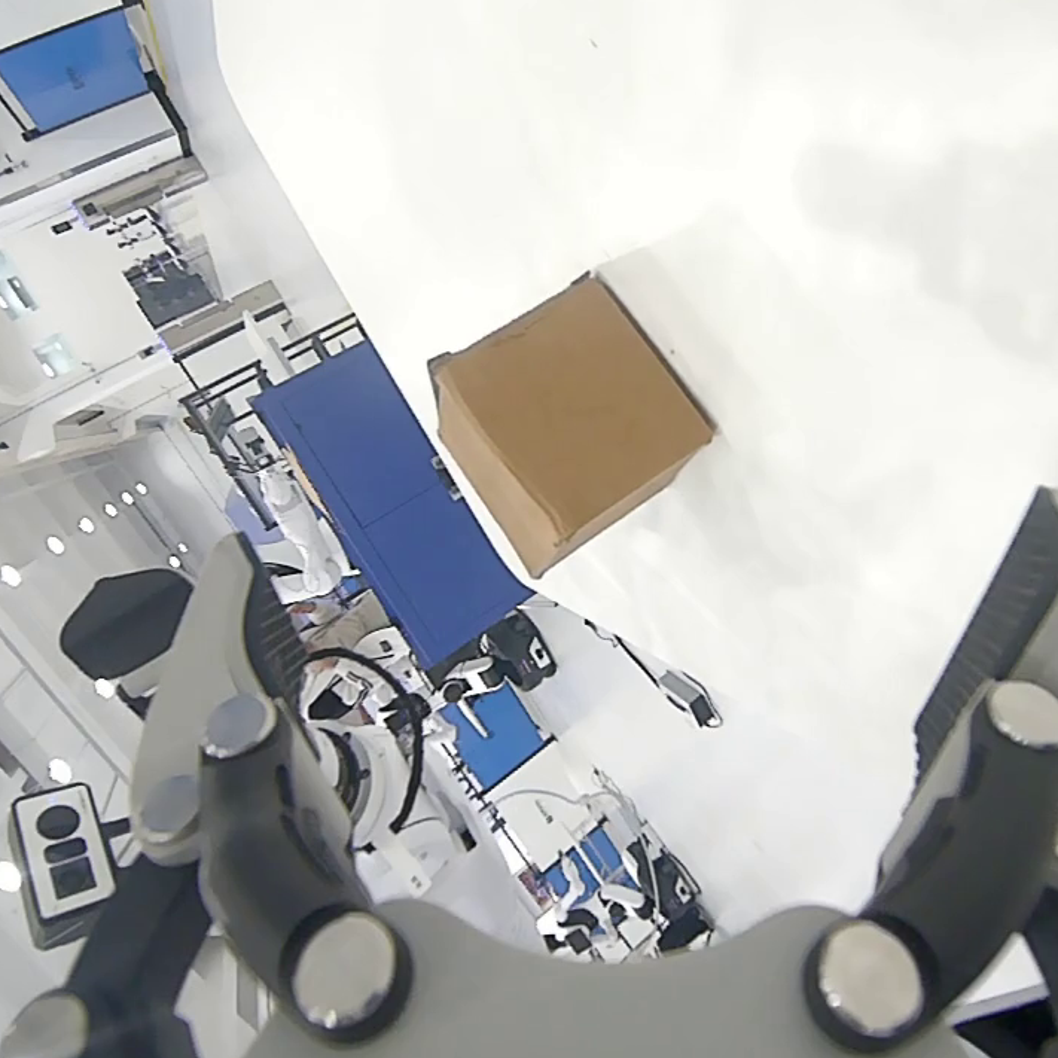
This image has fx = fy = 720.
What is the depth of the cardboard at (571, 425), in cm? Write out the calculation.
True span ≈ 8.8 cm
Endpoints: (506, 327), (628, 511)
Apparent span = sqrt((628 - 506)^2 + (511 - 327)^2) = 221 px
Distance = focal length * true span / apparent span = 720 * 8.8 / 221 = 28.7 cm
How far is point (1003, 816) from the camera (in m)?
0.07
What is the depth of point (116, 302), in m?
5.51
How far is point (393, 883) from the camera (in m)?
0.43
